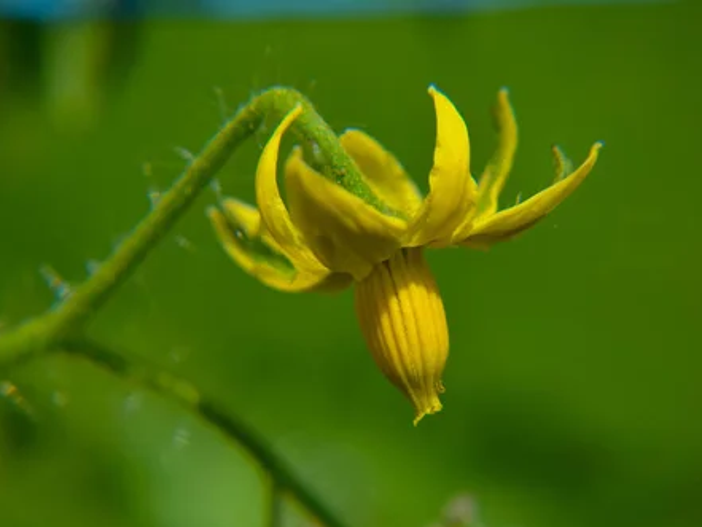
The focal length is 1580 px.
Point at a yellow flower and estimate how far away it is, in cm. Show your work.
Position in the image: (387, 236)
Opposite edges: (241, 265), (591, 169)
Apparent size = sqrt((591 - 241)**2 + (265 - 169)**2) = 363 px
Physical size ~ 2.0 cm
Depth = focal length * physical size / apparent size = 1580 * 2.0 / 363 = 8.7 cm
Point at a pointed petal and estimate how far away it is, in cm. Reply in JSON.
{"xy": [276, 202], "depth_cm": 8.2}
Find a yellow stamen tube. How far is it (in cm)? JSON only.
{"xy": [406, 327], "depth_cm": 8.6}
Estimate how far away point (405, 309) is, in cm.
8.6
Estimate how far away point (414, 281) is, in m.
0.087
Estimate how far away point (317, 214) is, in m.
0.081
